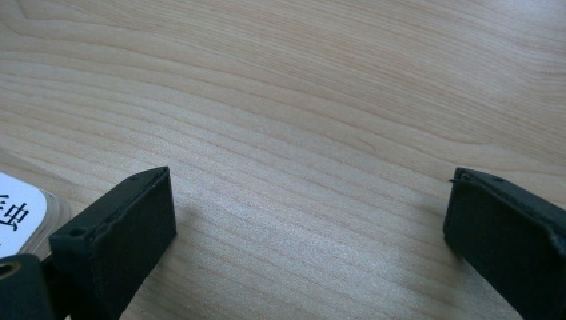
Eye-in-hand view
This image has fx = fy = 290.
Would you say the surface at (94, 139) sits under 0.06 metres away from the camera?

no

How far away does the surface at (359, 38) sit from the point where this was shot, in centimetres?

13.7

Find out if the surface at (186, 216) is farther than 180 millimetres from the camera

no

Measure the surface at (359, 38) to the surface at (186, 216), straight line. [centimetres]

11.1

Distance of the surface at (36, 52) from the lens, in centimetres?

13.5

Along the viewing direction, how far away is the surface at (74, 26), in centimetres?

14.3

